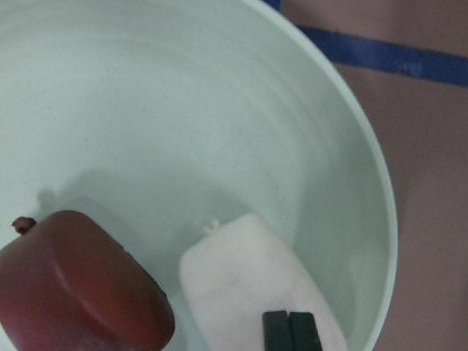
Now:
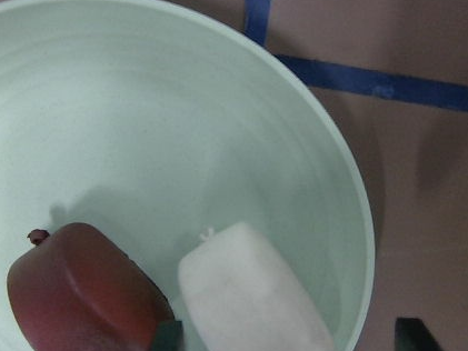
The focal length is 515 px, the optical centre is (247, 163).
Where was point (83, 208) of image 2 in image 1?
[75, 193]
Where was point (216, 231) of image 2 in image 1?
[221, 223]
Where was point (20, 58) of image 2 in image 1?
[3, 23]
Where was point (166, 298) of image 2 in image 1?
[165, 294]
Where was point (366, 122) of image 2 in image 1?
[390, 103]
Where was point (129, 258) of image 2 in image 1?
[125, 249]
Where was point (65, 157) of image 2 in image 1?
[54, 137]
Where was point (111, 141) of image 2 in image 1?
[106, 120]
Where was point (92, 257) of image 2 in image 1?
[83, 249]
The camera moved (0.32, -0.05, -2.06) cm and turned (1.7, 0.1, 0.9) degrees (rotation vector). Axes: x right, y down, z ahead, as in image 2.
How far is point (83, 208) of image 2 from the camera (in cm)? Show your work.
Match in image 1: (75, 193)
Lens distortion: small
With the camera's turn undone = (75, 193) rotated by (-1.7, -0.1, -0.9) degrees = (74, 211)
Disparity in x = 74 − 83 = -9 px, too small to triangulate
Depth ≈ 20.7 cm
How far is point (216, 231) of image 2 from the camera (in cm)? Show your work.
Match in image 1: (221, 223)
Lens distortion: small
With the camera's turn undone = (221, 223) rotated by (-1.7, -0.1, -0.9) degrees = (221, 239)
Disparity in y = 239 − 231 = 8 px, too small to triangulate
Depth ≈ 21.1 cm
